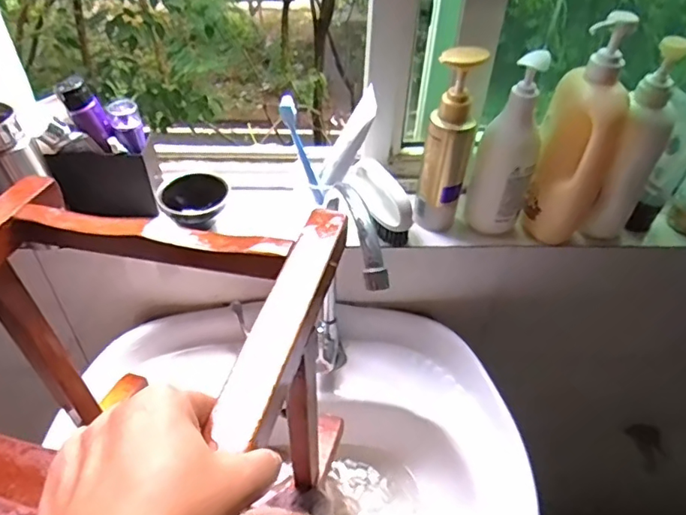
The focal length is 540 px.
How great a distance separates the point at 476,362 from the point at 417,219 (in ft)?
0.657

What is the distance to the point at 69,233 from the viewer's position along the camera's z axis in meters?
0.436

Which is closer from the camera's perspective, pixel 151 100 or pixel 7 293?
pixel 7 293

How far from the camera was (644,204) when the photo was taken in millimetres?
693

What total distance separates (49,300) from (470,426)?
574 mm

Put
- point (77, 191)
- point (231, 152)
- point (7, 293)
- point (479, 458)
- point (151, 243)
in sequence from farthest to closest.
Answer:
point (231, 152), point (77, 191), point (479, 458), point (7, 293), point (151, 243)

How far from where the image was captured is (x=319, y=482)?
0.545 meters

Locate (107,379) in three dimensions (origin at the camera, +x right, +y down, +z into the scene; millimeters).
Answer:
(-296, 154, 679)

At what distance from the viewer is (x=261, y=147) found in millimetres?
805

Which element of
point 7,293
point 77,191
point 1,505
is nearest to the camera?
point 1,505

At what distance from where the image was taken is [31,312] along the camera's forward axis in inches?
19.41

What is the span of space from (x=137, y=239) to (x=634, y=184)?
1.867ft

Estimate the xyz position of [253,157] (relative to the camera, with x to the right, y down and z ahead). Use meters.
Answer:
(-0.134, -0.149, 0.804)

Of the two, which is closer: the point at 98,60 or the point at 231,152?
the point at 231,152

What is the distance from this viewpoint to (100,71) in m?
2.425

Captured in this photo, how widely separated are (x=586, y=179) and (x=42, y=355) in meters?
0.602

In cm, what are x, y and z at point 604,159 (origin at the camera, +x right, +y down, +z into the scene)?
(29.4, -11.0, 60.6)

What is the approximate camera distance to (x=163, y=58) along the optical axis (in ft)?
7.642

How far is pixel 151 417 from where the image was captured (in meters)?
0.246

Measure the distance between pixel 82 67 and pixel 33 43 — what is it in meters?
0.211

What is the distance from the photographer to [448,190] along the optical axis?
26.57 inches

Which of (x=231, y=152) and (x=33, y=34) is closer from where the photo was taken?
(x=231, y=152)

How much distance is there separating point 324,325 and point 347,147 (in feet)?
0.750
